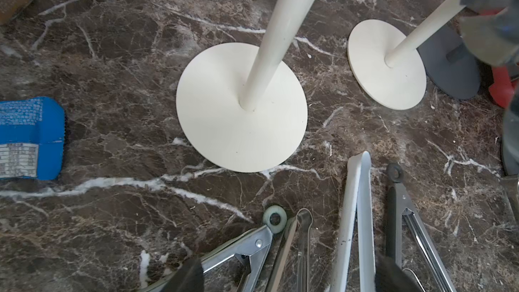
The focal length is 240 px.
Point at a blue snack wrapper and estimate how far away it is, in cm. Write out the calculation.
Position in the image: (6, 137)
Edges: (4, 101), (7, 177)
Size in pixels = sqrt((7 - 4)**2 + (177 - 101)**2) = 76 px
Physical size ~ 5.5 cm
Depth = focal length * physical size / size in pixels = 240 * 5.5 / 76 = 17.4 cm
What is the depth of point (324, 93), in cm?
30.1
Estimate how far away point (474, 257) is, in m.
0.308
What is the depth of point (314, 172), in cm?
26.5
